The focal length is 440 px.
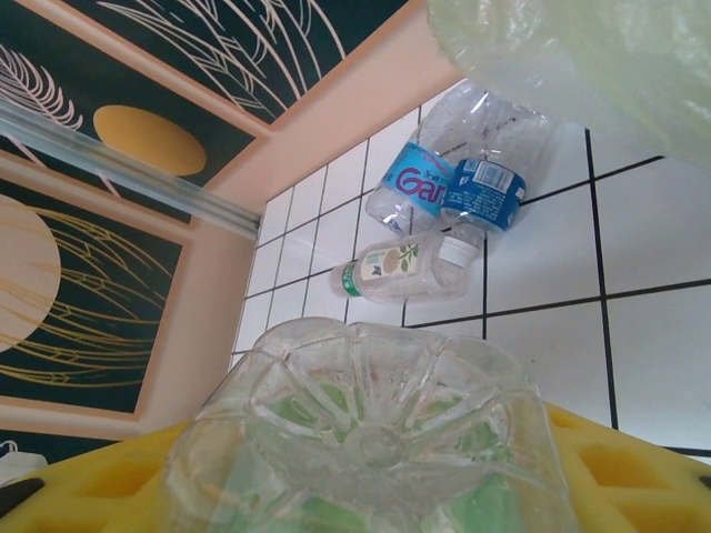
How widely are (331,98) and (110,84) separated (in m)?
0.31

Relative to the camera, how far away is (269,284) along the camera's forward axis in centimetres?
73.4

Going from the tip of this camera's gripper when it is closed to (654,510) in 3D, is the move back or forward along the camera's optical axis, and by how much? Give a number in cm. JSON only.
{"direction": "back", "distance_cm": 3.7}

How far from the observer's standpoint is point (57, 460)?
2.074ft

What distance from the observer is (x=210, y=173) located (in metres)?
0.79

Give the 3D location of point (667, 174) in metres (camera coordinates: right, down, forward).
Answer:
(0.221, -0.068, 0.308)

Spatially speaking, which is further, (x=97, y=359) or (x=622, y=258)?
(x=97, y=359)

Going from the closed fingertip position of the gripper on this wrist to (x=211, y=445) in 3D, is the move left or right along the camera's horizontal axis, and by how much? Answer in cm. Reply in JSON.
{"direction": "left", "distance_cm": 2.6}

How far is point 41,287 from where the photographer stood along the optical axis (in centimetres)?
66.9

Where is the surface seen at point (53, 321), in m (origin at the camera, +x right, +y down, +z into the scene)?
(-0.464, 0.078, 0.670)

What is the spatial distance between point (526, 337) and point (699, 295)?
0.12m

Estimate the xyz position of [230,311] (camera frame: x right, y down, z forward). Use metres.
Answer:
(-0.241, 0.078, 0.849)

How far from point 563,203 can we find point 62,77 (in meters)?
0.67

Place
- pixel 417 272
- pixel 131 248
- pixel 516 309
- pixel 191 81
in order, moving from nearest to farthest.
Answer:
pixel 516 309 < pixel 417 272 < pixel 191 81 < pixel 131 248

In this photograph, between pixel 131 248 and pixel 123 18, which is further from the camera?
pixel 131 248

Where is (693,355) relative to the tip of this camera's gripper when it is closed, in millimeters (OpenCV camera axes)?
(203, 17, 169)

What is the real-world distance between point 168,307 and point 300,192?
1.027ft

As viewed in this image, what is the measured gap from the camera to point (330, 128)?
64.3 centimetres

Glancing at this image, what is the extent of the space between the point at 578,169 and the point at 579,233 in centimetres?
5.9

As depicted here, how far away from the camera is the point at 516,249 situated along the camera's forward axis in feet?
1.26

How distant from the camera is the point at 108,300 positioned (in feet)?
2.38

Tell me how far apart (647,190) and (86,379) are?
76.4 centimetres

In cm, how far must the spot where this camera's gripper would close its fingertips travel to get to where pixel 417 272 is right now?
30.6

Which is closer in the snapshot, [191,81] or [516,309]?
[516,309]

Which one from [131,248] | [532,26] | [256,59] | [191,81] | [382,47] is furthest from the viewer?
[131,248]

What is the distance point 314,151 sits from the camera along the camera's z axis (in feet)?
2.29

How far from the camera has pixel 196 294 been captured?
0.82m
